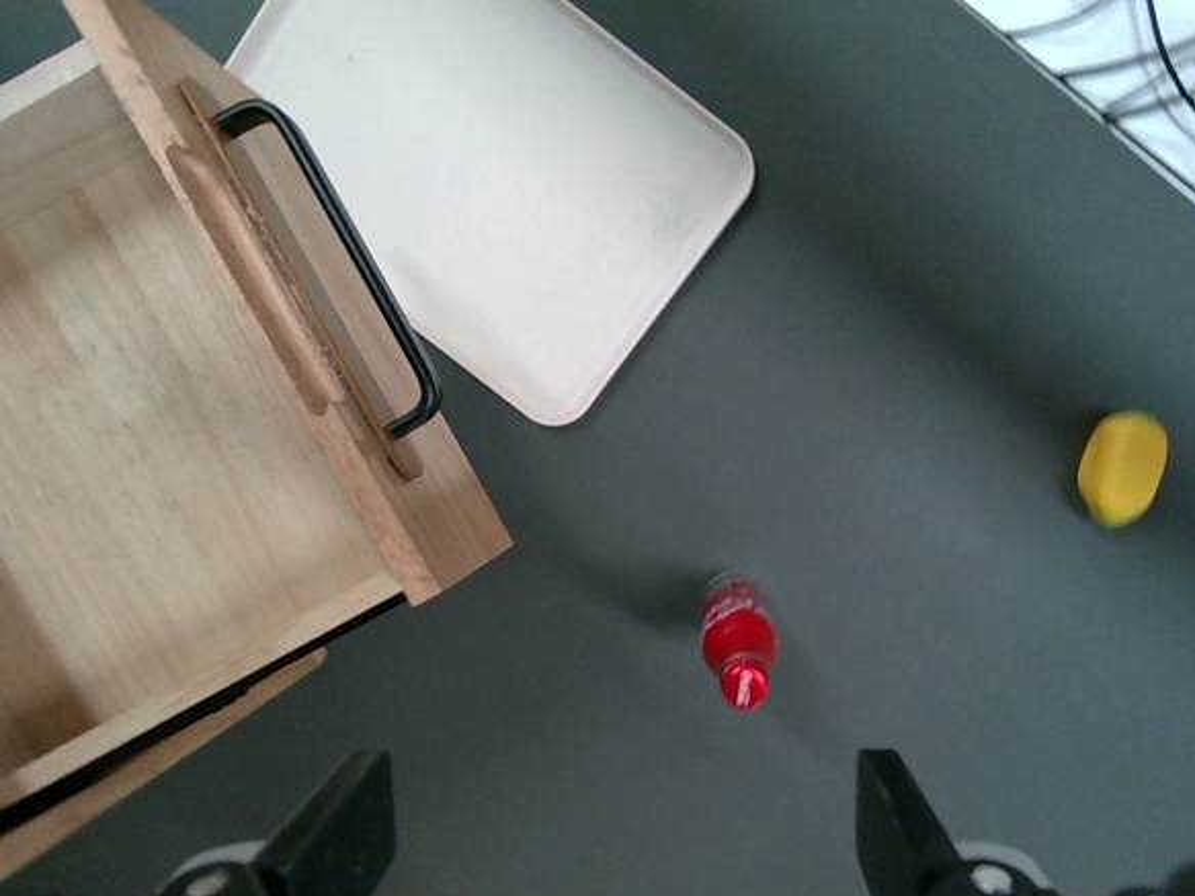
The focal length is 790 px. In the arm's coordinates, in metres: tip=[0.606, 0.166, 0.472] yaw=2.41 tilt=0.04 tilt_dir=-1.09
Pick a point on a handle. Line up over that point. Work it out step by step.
Handle: pixel (249, 113)
Going straight down, the gripper lands at: (680, 489)
Offset right in the picture ≈ -0.182 m
Offset up in the picture ≈ 0.205 m
Picture right, in the arm's axes = (cos(yaw), sin(yaw)) = (cos(2.41), sin(2.41)) = (-0.744, 0.668)
Picture up, in the arm's axes = (-sin(yaw), cos(yaw)) = (-0.668, -0.744)
Move = offset right · picture right + offset up · picture up = -0.182 · (-0.744, 0.668) + 0.205 · (-0.668, -0.744) = (-0.002, -0.274) m
New position = tip + move = (0.606, 0.166) + (-0.002, -0.274) = (0.604, -0.108) m
Length of the move = √((-0.002)² + (-0.274)²) = 0.274 m
Lined up before moving (within 0.02 m)? 0.274 ≥ 0.02, so no
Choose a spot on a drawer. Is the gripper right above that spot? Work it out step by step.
Drawer: pixel (216, 491)
Going straight down, the gripper lands at: (680, 489)
Offset right in the picture ≈ -0.253 m
Offset up in the picture ≈ 0.028 m
Picture right, in the arm's axes = (cos(yaw), sin(yaw)) = (cos(2.41), sin(2.41)) = (-0.744, 0.668)
Picture up, in the arm's axes = (-sin(yaw), cos(yaw)) = (-0.668, -0.744)
Move = offset right · picture right + offset up · picture up = -0.253 · (-0.744, 0.668) + 0.028 · (-0.668, -0.744) = (0.170, -0.190) m
New position = tip + move = (0.606, 0.166) + (0.170, -0.190) = (0.776, -0.024) m
Length of the move = √(0.170² + (-0.190)²) = 0.255 m
Lined up (within 0.02 m)? 0.255 ≥ 0.02, so no
